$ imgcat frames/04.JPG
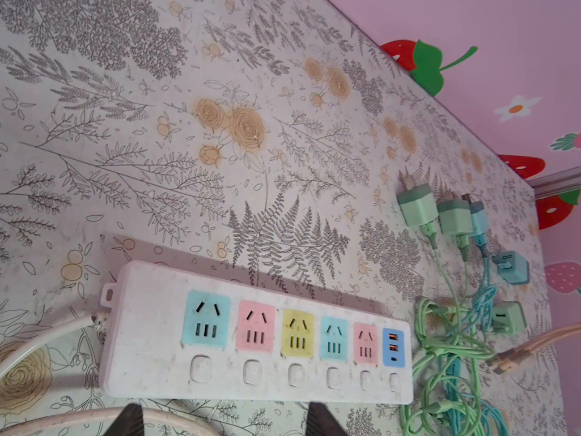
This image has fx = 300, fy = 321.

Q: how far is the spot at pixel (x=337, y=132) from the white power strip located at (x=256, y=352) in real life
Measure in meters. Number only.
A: 0.274
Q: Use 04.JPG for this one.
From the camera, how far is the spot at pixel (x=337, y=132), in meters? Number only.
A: 0.400
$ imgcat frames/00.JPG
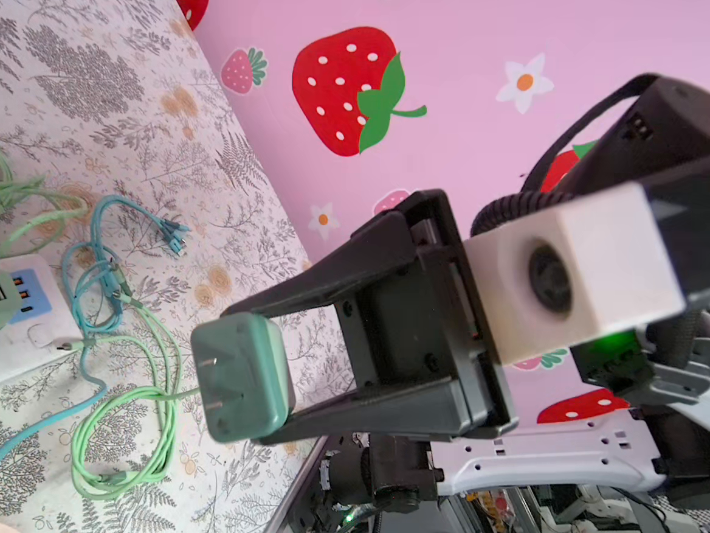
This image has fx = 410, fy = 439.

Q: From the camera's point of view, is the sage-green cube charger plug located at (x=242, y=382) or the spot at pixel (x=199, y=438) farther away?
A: spot at pixel (x=199, y=438)
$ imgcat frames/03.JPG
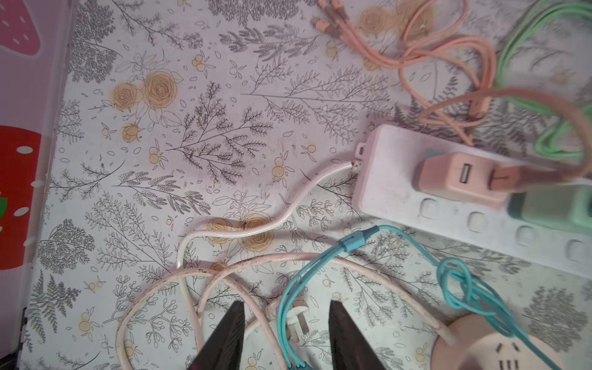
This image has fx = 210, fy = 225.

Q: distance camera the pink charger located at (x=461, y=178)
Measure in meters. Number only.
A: 0.138
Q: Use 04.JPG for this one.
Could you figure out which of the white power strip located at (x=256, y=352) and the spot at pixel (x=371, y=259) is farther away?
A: spot at pixel (x=371, y=259)
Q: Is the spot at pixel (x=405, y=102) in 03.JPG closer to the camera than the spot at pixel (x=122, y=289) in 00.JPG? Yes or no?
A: Yes.
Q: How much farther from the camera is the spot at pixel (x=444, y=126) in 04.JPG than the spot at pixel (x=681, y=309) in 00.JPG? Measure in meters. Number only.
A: 0.492
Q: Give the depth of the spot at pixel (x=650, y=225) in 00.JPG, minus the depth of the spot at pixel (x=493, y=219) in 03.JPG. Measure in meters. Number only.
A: -0.073
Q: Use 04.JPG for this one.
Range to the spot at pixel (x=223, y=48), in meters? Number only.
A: 0.311
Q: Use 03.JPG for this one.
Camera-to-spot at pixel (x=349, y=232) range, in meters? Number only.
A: 0.217
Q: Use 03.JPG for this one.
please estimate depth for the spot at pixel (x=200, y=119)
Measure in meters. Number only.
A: 0.227
